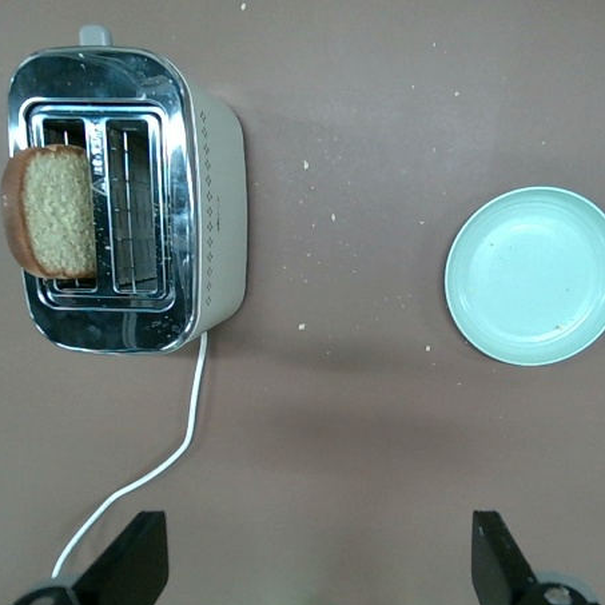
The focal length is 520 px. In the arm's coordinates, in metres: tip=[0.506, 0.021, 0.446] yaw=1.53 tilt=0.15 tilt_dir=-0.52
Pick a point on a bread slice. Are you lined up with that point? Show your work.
Bread slice: pixel (48, 219)
Spot straight below the gripper: (371, 295)
Gap right in the image ≈ -0.243 m
Gap up in the image ≈ 0.094 m
Image right, in the arm's axes = (cos(yaw), sin(yaw)) = (cos(1.53), sin(1.53)) = (0.041, 0.999)
Image up, in the arm's axes = (-sin(yaw), cos(yaw)) = (-0.999, 0.041)
Move = gap right × image right + gap up × image up = -0.243 × (0.041, 0.999) + 0.094 × (-0.999, 0.041) = (-0.104, -0.239) m
New position = tip + move = (0.506, 0.021) + (-0.104, -0.239) = (0.402, -0.218) m
Length of the move = √((-0.104)² + (-0.239)²) = 0.261 m
Lined up (within 0.02 m)? 0.261 ≥ 0.02, so no
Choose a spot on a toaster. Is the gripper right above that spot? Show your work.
Toaster: pixel (160, 143)
Spot straight below the gripper: (371, 295)
Gap right in the image ≈ -0.159 m
Gap up in the image ≈ 0.152 m
Image right, in the arm's axes = (cos(yaw), sin(yaw)) = (cos(1.53), sin(1.53)) = (0.041, 0.999)
Image up, in the arm's axes = (-sin(yaw), cos(yaw)) = (-0.999, 0.041)
Move = gap right × image right + gap up × image up = -0.159 × (0.041, 0.999) + 0.152 × (-0.999, 0.041) = (-0.158, -0.153) m
New position = tip + move = (0.506, 0.021) + (-0.158, -0.153) = (0.348, -0.132) m
Length of the move = √((-0.158)² + (-0.153)²) = 0.220 m
Lined up (within 0.02 m)? 0.220 ≥ 0.02, so no
